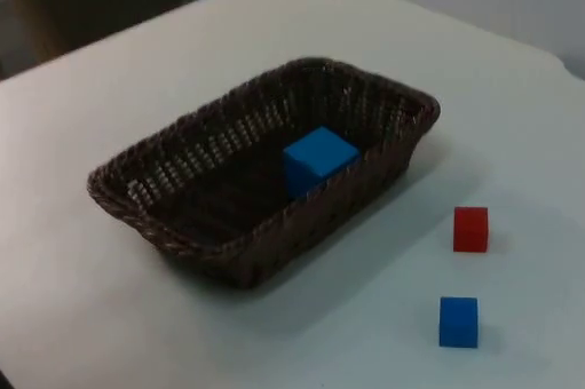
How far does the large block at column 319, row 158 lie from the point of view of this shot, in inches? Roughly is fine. 24 inches
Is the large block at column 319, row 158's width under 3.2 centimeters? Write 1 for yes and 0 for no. 0
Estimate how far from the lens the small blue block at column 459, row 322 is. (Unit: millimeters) 513 millimeters
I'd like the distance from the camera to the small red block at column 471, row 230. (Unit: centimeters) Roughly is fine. 59 centimeters
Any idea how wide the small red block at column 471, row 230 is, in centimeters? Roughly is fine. 3 centimeters
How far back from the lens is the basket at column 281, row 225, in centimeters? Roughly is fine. 54 centimeters
